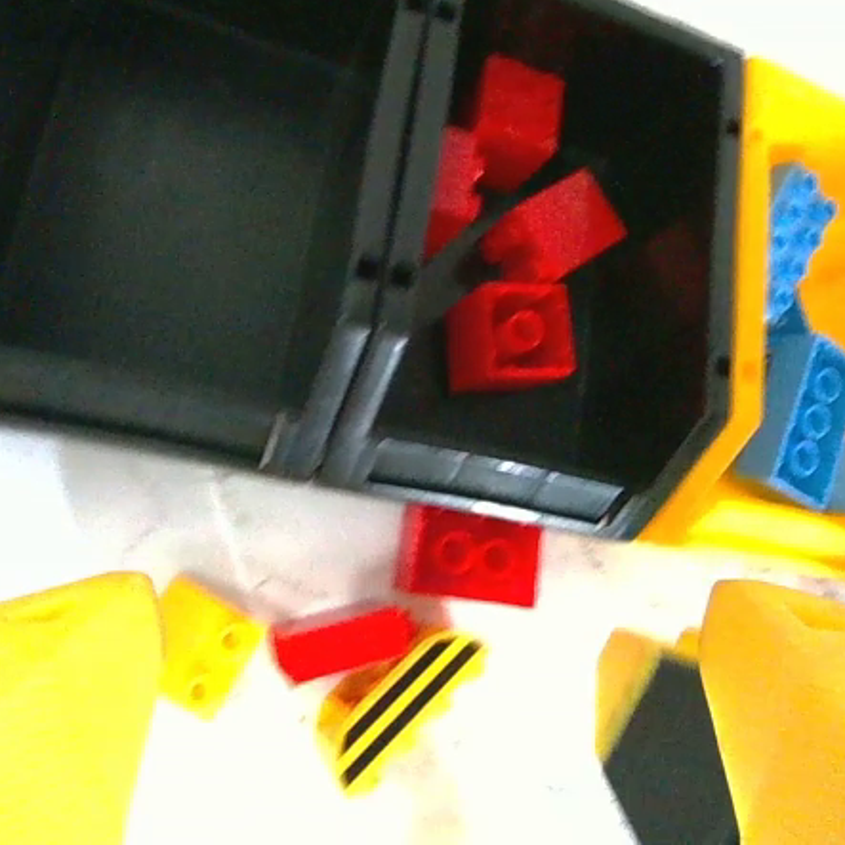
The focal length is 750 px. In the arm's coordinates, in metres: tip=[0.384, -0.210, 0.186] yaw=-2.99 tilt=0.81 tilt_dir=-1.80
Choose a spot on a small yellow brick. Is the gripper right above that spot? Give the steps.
Small yellow brick: pixel (206, 638)
Where the gripper would land: (244, 573)
Offset right in the picture ≈ -0.014 m
Offset up in the picture ≈ -0.017 m
Picture right, in the arm's axes = (cos(yaw), sin(yaw)) = (cos(-2.99), sin(-2.99)) = (-0.989, -0.151)
Picture up, in the arm's axes = (-sin(yaw), cos(yaw)) = (0.151, -0.989)
Move = offset right × picture right + offset up × picture up = -0.014 × (-0.989, -0.151) + (-0.017) × (0.151, -0.989) = (0.011, 0.019) m
Target = tip + move = (0.384, -0.210) + (0.011, 0.019) = (0.395, -0.191) m
Distance to move = √(0.011² + 0.019²) = 0.022 m
Lined up (within 0.02 m)? 0.022 ≥ 0.02, so no
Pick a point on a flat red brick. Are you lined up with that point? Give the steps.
Flat red brick: pixel (342, 641)
Where the gripper would land: (244, 573)
Offset right in the picture ≈ 0.027 m
Offset up in the picture ≈ -0.019 m
Picture right, in the arm's axes = (cos(yaw), sin(yaw)) = (cos(-2.99), sin(-2.99)) = (-0.989, -0.151)
Picture up, in the arm's axes = (-sin(yaw), cos(yaw)) = (0.151, -0.989)
Move = offset right × picture right + offset up × picture up = 0.027 × (-0.989, -0.151) + (-0.019) × (0.151, -0.989) = (-0.030, 0.015) m
Target = tip + move = (0.384, -0.210) + (-0.030, 0.015) = (0.354, -0.195) m
Distance to move = √((-0.030)² + 0.015²) = 0.034 m
Lined up (within 0.02 m)? 0.034 ≥ 0.02, so no
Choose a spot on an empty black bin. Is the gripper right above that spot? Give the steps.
Empty black bin: pixel (161, 180)
Where the gripper would land: (244, 573)
Offset right in the picture ≈ -0.039 m
Offset up in the picture ≈ 0.137 m
Picture right, in the arm's axes = (cos(yaw), sin(yaw)) = (cos(-2.99), sin(-2.99)) = (-0.989, -0.151)
Picture up, in the arm's axes = (-sin(yaw), cos(yaw)) = (0.151, -0.989)
Move = offset right × picture right + offset up × picture up = -0.039 × (-0.989, -0.151) + 0.137 × (0.151, -0.989) = (0.059, -0.130) m
Target = tip + move = (0.384, -0.210) + (0.059, -0.130) = (0.443, -0.340) m
Distance to move = √(0.059² + (-0.130)²) = 0.143 m
Lined up (within 0.02 m)? 0.143 ≥ 0.02, so no
